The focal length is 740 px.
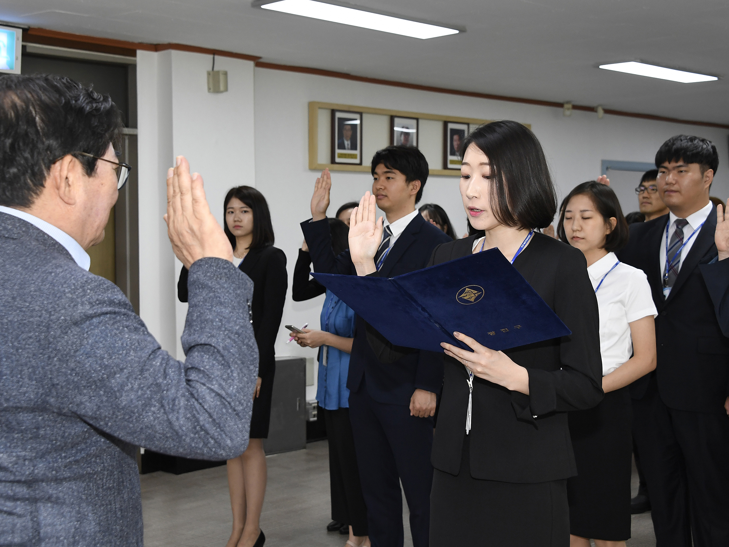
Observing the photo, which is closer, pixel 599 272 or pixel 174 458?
pixel 599 272

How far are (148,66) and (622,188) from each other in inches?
231

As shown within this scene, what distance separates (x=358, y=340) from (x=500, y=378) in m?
1.44

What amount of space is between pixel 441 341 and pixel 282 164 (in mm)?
4474

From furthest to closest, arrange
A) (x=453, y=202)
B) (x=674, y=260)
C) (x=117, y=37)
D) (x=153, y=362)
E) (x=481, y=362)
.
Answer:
(x=453, y=202), (x=117, y=37), (x=674, y=260), (x=481, y=362), (x=153, y=362)

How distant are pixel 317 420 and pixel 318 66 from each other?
2.85m

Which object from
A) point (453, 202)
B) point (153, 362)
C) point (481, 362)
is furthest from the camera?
point (453, 202)

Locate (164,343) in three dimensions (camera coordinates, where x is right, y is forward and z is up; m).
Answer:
(-1.40, 5.21, -0.50)

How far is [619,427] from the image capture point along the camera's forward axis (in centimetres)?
264

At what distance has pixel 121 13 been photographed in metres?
4.27

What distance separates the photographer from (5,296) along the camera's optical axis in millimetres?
990

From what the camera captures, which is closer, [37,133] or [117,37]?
[37,133]

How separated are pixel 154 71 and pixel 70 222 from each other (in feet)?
14.4

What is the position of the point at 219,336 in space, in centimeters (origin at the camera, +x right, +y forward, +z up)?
(-20, 102, -9)

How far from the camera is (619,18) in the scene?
4368mm

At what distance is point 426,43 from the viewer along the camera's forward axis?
504 centimetres

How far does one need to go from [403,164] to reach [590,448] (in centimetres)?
138

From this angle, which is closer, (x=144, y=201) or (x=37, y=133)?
(x=37, y=133)

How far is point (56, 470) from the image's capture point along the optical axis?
103 centimetres

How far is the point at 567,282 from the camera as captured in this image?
1694mm

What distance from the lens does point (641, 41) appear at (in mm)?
4927

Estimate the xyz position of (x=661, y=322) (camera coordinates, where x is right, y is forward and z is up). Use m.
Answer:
(1.25, 3.07, -0.21)

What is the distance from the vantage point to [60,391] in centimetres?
98
